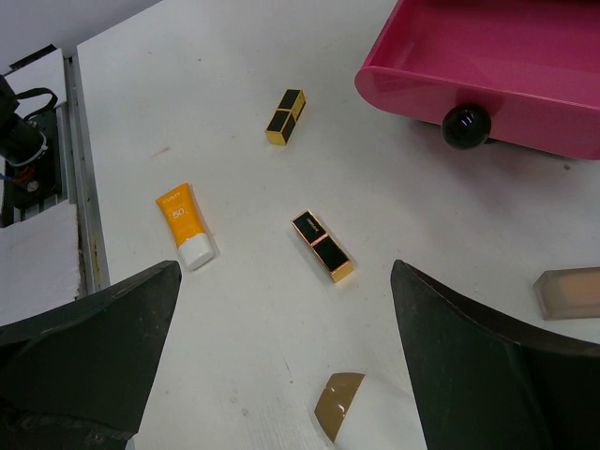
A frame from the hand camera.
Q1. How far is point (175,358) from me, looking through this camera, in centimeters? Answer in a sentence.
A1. Point (175,358) lies at roughly 35.8 cm from the camera.

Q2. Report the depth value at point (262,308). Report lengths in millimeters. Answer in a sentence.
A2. Point (262,308) has a depth from the camera of 359 mm.

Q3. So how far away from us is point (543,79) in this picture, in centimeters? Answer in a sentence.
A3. Measured from the camera, point (543,79) is 25.9 cm away.

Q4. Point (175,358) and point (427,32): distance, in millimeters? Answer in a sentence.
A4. The vector from point (175,358) to point (427,32) has a length of 373 mm.

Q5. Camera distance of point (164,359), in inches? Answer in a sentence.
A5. From the lens, point (164,359) is about 14.2 in away.

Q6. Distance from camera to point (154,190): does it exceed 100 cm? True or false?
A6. False.

